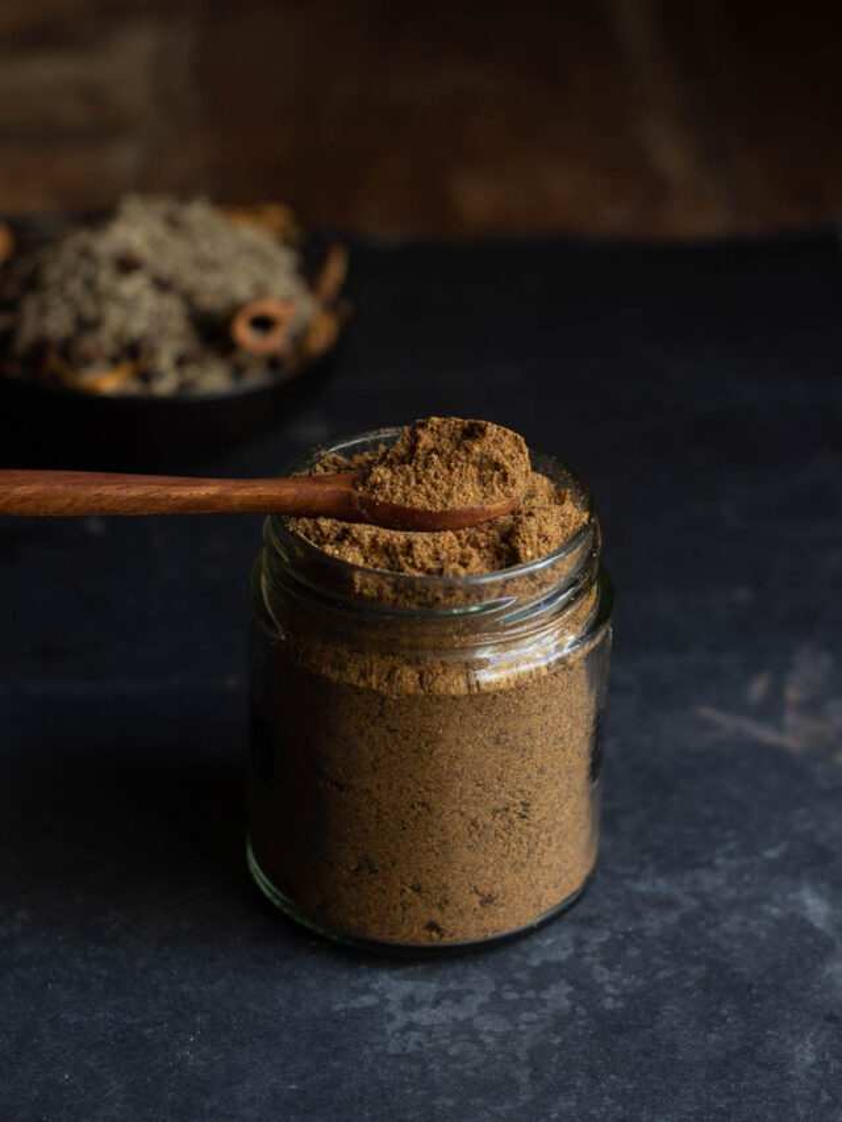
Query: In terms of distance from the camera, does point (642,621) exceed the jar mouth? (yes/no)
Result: yes
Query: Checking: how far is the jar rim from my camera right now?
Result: about 0.449m
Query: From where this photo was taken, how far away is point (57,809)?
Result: about 0.534m
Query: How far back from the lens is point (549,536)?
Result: about 0.463m
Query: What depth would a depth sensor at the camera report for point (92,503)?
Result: about 0.461m
